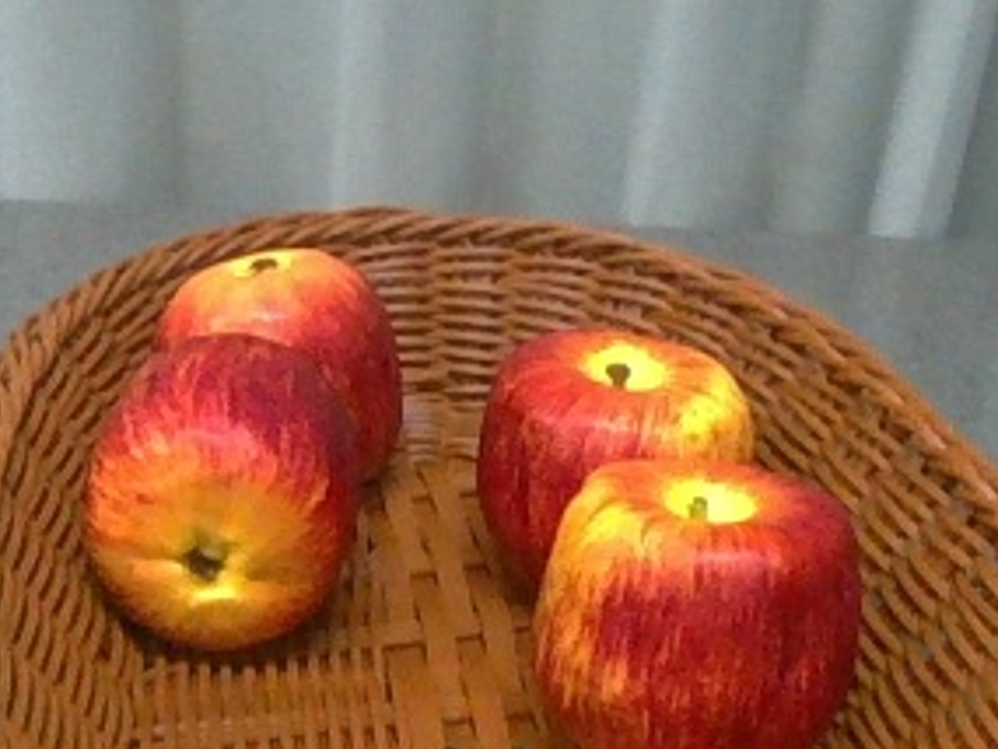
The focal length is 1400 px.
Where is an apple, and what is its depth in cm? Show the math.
Position in the image: (702, 582)
Edges: (537, 621), (859, 621)
Size in the image = 859 - 537 = 322 px
Real size: about 6.4 cm
Distance = focal length * real size / size in the image = 1400 * 6.4 / 322 = 27.8 cm
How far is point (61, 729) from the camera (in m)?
0.281
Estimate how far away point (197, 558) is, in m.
0.317
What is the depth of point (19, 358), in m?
0.362
